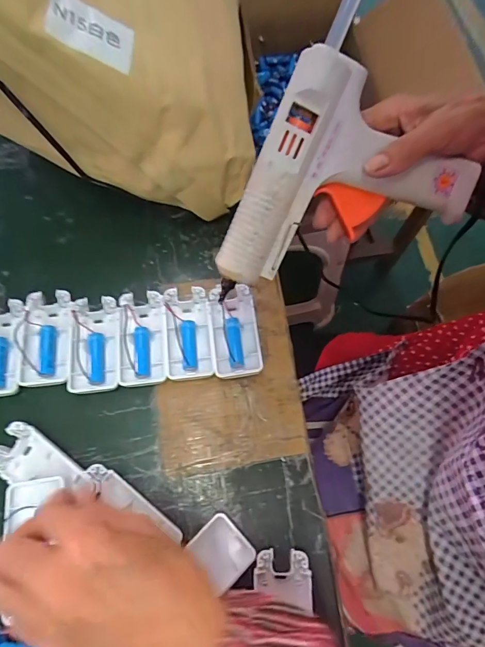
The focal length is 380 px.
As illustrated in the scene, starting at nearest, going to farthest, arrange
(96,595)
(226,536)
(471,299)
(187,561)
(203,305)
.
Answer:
(96,595), (187,561), (226,536), (203,305), (471,299)

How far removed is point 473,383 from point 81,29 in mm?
403

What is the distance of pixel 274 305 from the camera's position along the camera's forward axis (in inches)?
16.02

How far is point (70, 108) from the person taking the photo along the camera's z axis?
0.310m

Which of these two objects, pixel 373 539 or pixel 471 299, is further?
pixel 471 299

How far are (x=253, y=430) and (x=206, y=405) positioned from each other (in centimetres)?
4.9

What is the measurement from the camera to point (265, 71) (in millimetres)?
713

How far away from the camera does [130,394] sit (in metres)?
0.362

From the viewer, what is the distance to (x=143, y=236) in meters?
0.422

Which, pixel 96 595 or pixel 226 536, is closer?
pixel 96 595

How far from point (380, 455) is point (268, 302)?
7.32 inches

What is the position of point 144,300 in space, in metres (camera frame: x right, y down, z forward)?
(-0.104, -0.024, 0.406)

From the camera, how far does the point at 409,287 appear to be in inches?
45.56

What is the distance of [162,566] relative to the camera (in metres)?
0.207

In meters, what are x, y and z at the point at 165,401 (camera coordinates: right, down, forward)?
(-0.073, 0.074, 0.362)

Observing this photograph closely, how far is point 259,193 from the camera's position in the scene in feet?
0.918

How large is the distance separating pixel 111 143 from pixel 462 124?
0.281 metres

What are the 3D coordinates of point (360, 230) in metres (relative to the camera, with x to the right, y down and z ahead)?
(0.097, -0.077, 0.316)

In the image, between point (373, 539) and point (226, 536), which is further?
point (373, 539)

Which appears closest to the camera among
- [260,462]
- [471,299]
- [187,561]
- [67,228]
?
[187,561]

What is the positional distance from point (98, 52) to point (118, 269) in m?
0.191

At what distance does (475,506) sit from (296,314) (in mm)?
756

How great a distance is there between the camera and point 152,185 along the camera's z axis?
0.377 meters
